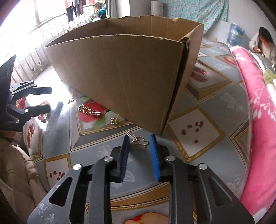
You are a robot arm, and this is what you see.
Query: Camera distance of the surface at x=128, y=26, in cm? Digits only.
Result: 21.6
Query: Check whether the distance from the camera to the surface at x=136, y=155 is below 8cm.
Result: No.
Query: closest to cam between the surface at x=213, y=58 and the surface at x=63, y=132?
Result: surface at x=63, y=132
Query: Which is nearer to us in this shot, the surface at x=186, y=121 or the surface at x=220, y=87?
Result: surface at x=186, y=121
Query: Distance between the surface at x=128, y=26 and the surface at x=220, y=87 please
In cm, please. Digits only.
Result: 27.1
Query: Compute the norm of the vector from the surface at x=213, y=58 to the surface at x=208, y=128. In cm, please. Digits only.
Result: 25.4
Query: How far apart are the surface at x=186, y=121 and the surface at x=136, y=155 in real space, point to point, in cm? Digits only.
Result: 7.5
